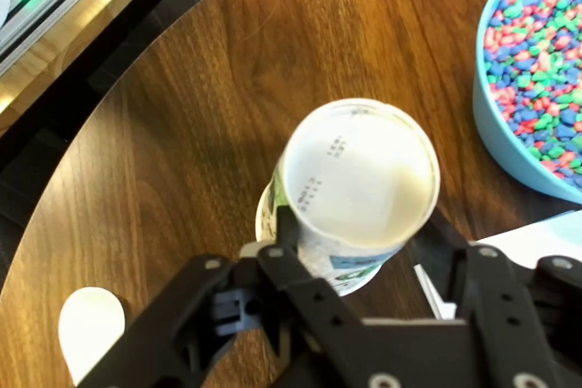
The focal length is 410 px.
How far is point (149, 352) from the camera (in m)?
0.085
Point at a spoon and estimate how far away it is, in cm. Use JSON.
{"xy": [91, 327], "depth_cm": 23.5}
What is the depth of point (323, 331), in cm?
8.4
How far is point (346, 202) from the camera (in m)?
0.156
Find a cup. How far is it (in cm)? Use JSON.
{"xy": [361, 178], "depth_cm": 15.7}
